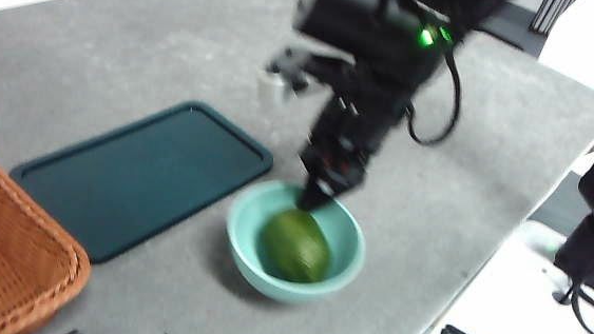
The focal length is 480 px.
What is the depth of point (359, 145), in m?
0.439
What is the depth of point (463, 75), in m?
0.854
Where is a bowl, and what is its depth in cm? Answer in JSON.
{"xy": [341, 278], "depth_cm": 42.9}
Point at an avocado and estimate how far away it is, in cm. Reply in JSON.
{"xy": [297, 244], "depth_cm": 44.8}
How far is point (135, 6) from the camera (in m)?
0.846
